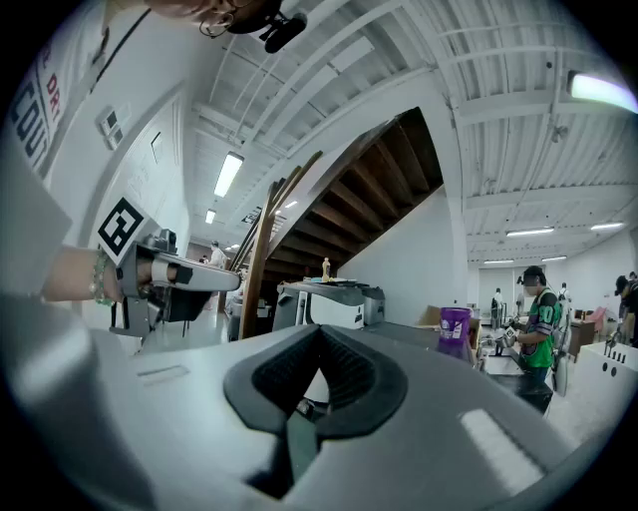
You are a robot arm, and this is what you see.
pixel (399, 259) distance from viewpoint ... 1.94 m.
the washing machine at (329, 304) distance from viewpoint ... 0.99 m.
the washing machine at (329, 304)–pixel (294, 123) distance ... 1.79 m.
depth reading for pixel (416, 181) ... 1.59 m.
